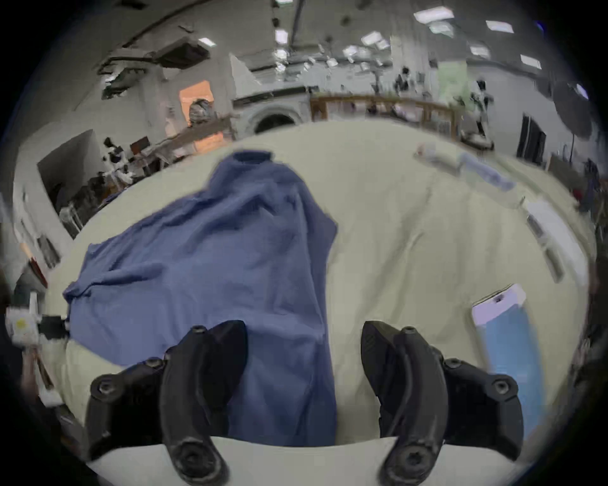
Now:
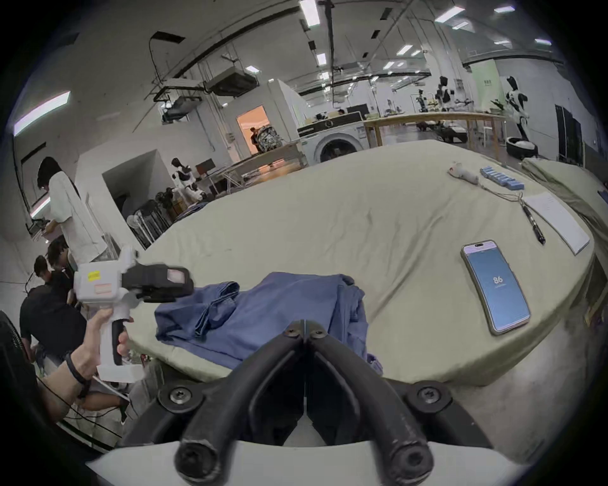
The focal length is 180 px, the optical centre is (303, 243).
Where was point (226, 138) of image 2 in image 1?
[165, 114]
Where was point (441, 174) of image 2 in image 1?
[408, 157]
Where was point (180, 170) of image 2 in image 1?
[111, 151]
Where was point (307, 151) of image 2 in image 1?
[238, 125]
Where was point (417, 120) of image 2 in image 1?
[368, 101]
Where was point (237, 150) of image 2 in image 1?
[174, 126]
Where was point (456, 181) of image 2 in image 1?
[429, 167]
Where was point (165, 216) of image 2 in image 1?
[96, 205]
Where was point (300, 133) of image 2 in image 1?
[235, 105]
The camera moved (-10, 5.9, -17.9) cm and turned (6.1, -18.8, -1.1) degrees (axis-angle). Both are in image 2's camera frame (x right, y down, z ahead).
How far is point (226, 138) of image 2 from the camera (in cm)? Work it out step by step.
Match in image 1: (165, 114)
Lens distortion: too large to triangulate
Depth by eye ≈ 537.5 cm
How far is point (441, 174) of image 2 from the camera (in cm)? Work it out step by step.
Match in image 1: (408, 157)
Lens distortion: too large to triangulate
Depth by eye ≈ 43.7 cm
